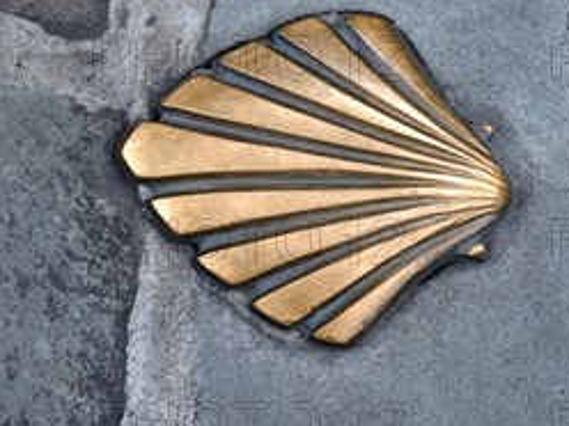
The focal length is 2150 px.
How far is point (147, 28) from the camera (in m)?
0.536
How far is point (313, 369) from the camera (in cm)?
53.5
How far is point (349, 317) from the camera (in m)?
0.534
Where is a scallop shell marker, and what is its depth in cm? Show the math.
Location: (317, 175)
Edge pixels: (129, 138), (501, 207)
Size in the image = sqrt((501 - 129)**2 + (207 - 138)**2) = 378 px
Actual size ~ 9.4 cm
Distance = focal length * actual size / size in the image = 2150 * 9.4 / 378 = 53.5 cm
